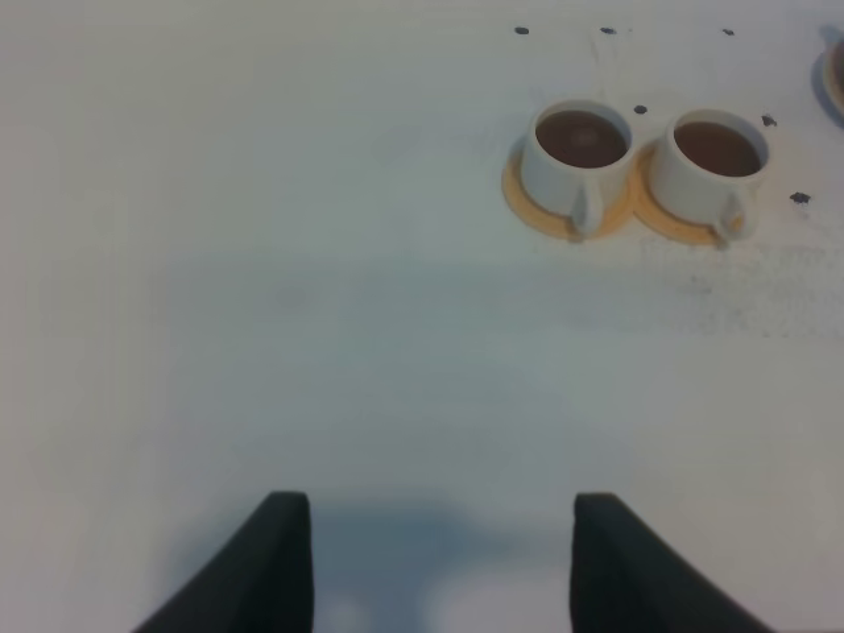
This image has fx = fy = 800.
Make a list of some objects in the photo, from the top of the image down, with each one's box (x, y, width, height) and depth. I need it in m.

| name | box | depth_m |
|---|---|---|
| white coffee cup | [521, 99, 112, 137] | 0.395 |
| white coffee cup | [649, 109, 121, 132] | 0.405 |
| round wooden coaster | [629, 145, 92, 100] | 0.429 |
| round wooden coaster | [501, 152, 133, 89] | 0.420 |

